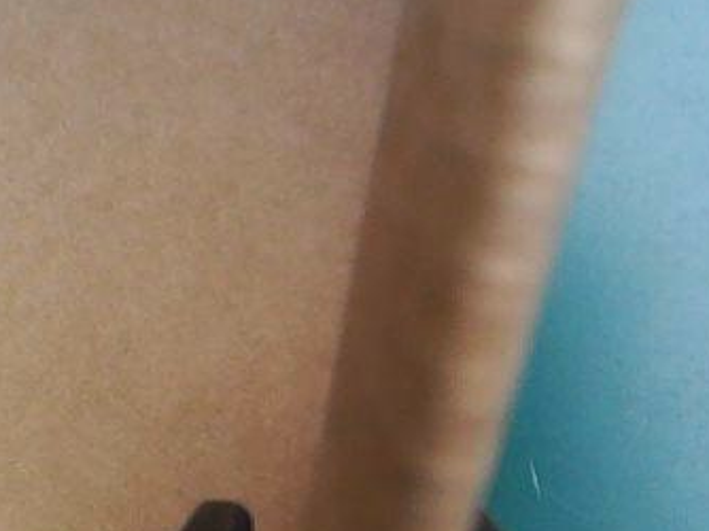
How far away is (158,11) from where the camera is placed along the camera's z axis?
0.495ft

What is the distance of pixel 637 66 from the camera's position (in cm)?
33.6

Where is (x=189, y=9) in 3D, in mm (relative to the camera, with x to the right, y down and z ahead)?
(-23, -36, 150)

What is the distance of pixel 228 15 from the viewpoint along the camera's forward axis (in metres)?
0.149

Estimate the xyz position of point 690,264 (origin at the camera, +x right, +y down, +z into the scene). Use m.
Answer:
(0.101, 0.000, 0.320)

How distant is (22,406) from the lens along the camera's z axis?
162mm

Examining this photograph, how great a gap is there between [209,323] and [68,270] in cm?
2.3

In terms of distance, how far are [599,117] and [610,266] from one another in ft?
0.156

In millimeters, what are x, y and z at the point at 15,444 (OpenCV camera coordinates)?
(-53, 28, 163)

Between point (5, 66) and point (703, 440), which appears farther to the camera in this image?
point (703, 440)

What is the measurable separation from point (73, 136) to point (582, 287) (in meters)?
0.205

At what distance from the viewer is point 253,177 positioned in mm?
152

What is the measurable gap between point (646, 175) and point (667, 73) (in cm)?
3.3

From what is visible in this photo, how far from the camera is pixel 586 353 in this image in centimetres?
32.0

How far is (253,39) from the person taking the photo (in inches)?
5.88

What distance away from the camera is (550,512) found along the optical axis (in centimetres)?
31.2

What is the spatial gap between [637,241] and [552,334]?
38mm

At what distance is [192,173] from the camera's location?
15.3 cm

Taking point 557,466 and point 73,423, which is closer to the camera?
point 73,423

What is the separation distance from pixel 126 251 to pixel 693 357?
0.209 meters

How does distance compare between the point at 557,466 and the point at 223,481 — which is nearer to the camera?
the point at 223,481
